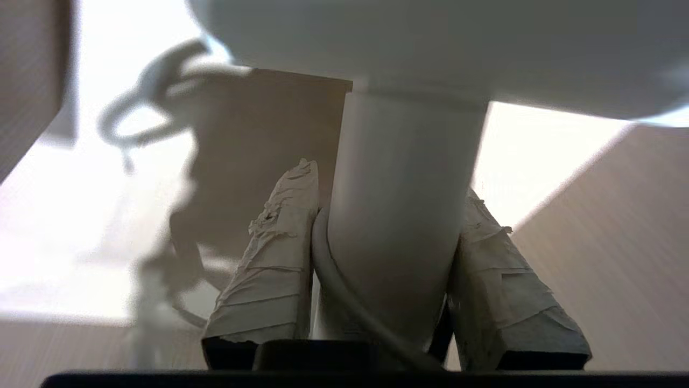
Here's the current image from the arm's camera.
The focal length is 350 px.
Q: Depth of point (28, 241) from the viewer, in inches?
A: 6.9
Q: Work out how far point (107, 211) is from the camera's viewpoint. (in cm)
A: 17.2
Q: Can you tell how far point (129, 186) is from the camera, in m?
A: 0.165
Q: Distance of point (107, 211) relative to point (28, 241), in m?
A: 0.045
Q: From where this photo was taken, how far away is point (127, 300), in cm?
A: 21.7
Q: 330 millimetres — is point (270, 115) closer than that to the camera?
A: yes
